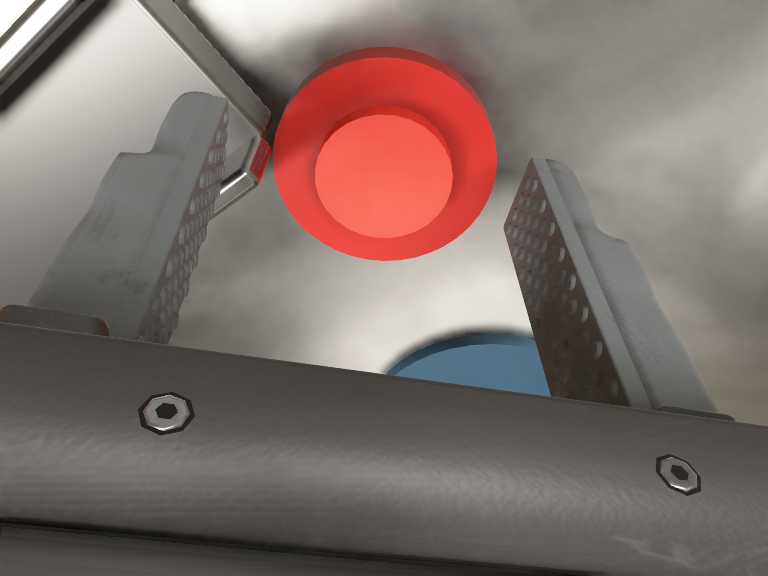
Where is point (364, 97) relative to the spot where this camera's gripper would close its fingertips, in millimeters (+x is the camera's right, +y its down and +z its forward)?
(-3, -20, 15)

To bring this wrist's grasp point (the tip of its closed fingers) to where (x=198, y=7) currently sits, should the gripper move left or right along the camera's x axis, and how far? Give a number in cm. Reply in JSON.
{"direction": "left", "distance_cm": 4.3}

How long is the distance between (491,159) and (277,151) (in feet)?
0.186

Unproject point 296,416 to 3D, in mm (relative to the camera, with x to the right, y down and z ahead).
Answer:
(-8, 12, 62)

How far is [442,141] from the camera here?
0.553 ft

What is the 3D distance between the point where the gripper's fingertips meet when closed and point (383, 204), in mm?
28

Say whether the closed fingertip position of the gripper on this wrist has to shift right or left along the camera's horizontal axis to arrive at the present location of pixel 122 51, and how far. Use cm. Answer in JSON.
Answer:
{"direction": "left", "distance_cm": 5.9}

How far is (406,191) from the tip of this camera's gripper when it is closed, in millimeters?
26

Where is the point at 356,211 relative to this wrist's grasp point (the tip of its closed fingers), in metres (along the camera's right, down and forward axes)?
(-0.006, 0.007, 0.029)

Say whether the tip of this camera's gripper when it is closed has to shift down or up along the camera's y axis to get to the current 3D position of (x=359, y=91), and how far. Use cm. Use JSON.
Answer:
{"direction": "up", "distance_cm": 2.1}

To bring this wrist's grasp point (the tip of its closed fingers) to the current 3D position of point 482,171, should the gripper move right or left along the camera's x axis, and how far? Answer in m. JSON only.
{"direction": "right", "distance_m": 0.028}

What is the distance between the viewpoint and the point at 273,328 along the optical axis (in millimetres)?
224

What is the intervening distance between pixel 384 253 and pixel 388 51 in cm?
5.7

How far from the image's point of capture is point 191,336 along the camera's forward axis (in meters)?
0.227

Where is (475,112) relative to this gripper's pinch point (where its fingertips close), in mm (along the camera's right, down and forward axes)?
(25, -17, 17)

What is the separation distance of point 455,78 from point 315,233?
0.192 ft

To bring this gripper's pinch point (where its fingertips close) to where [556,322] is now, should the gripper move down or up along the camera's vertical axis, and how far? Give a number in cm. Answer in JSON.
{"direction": "down", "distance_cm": 3.4}

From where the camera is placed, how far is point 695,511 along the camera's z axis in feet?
0.209

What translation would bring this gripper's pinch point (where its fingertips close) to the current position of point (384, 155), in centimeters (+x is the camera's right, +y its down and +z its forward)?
(0.2, -0.6, 1.8)

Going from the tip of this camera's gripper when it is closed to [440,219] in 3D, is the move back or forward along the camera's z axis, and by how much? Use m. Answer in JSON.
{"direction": "forward", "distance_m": 0.036}
